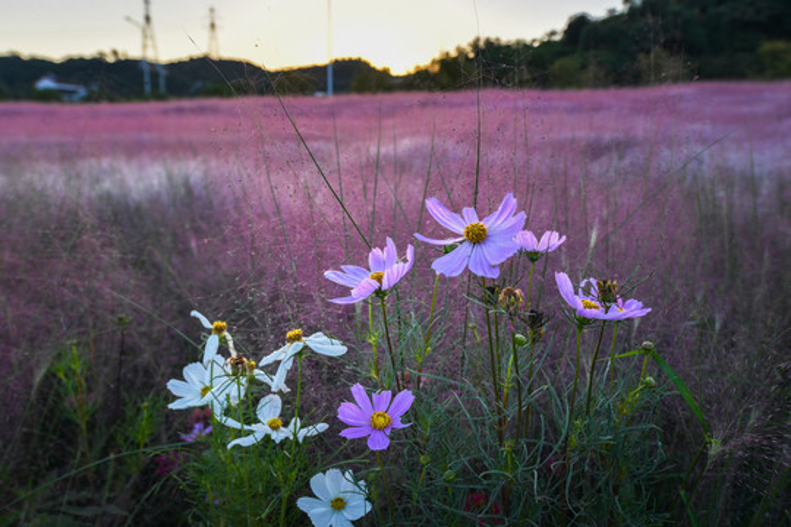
(1) From where the camera stands, is the pink cosmos flower seen at (476, 237) or the white cosmos flower seen at (271, 425) closer?
Solution: the pink cosmos flower
(2) checking depth order, point (448, 297) or the green leaf seen at (681, 390) nearer the camera?
Solution: the green leaf seen at (681, 390)
(3) How far off is point (243, 394) from whoever took this picture?
Solution: 584 mm
(4) Report the point-to-point distance between the thin green stem seen at (492, 360) and the pink cosmos flower seen at (476, 237).
Solution: 90 mm
(5) distance from the green leaf seen at (681, 390) to point (448, 297)?
Solution: 274 mm
